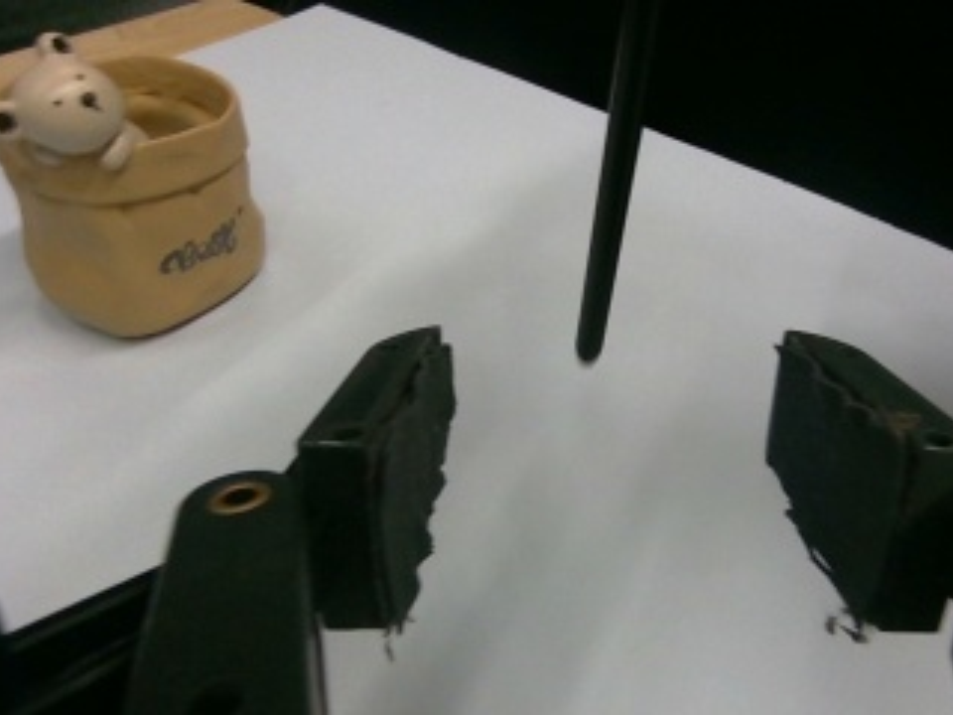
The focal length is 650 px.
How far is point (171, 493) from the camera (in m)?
0.21
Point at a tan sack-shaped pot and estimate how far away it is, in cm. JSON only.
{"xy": [117, 138], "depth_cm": 20.0}
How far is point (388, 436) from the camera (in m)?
0.07
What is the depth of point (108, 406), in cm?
22.7
